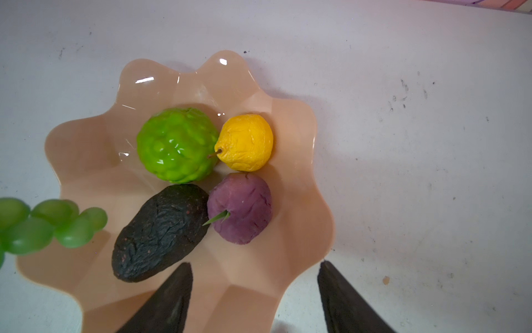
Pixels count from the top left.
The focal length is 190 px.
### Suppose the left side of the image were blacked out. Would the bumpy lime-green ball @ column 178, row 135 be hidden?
yes

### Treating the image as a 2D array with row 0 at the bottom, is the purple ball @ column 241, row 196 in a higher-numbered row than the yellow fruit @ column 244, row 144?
no

